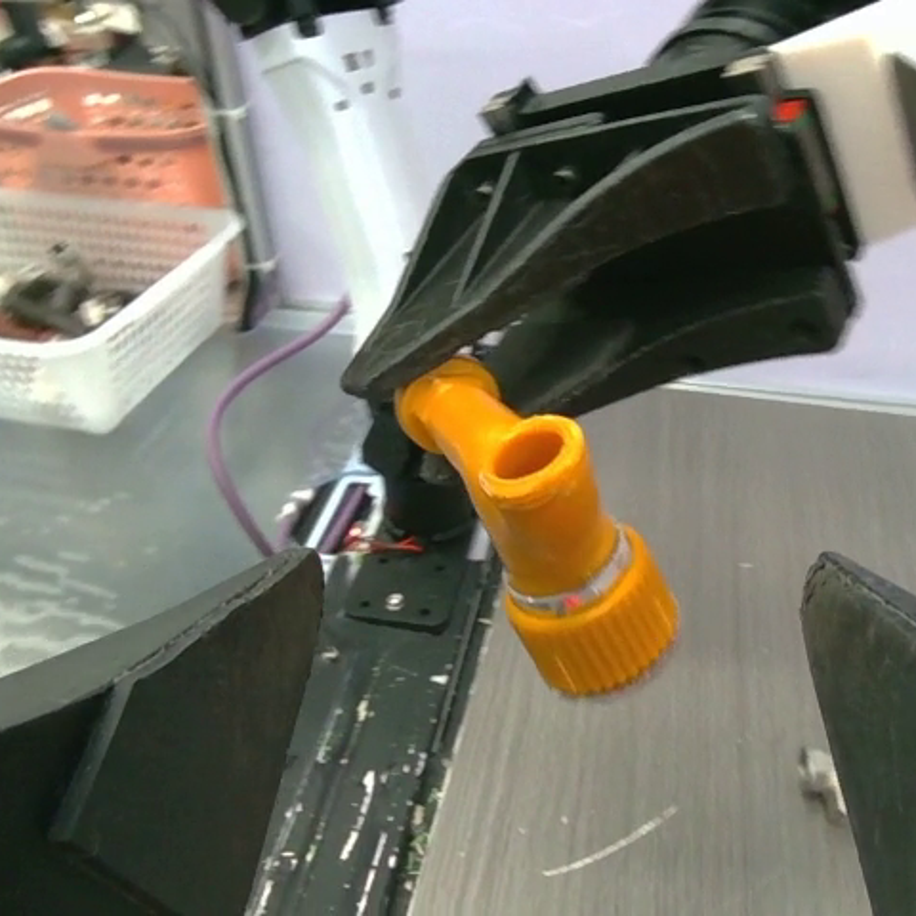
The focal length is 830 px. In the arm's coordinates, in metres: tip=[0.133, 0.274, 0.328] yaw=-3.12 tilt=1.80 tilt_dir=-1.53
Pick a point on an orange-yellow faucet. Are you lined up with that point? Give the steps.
Orange-yellow faucet: at (590, 605)
Spot straight below the gripper: below the image
Error right in the image ≈ 0.010 m
Error up in the image ≈ 0.020 m
Image right, in the arm's axes = (cos(yaw), sin(yaw)) = (cos(-3.12), sin(-3.12)) = (-1.000, -0.022)
Image up, in the arm's axes = (-sin(yaw), cos(yaw)) = (0.022, -1.000)
Move = error right · image right + error up · image up = 0.010 · (-1.000, -0.022) + 0.020 · (0.022, -1.000) = (-0.010, -0.020) m
Target = tip + move = (0.133, 0.274) + (-0.010, -0.020) = (0.123, 0.254) m
Length of the move = √((-0.010)² + (-0.020)²) = 0.022 m
Lined up (within 0.02 m)? 0.022 ≥ 0.02, so no
